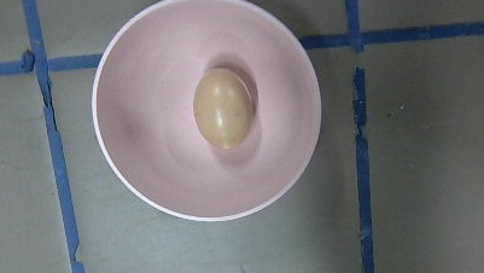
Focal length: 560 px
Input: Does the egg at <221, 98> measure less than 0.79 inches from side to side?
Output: No.
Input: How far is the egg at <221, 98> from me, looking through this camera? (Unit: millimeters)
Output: 391 millimeters.
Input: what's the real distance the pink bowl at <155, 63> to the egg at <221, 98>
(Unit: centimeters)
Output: 5.8 centimeters.
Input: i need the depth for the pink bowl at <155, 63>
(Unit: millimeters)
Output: 405 millimeters.
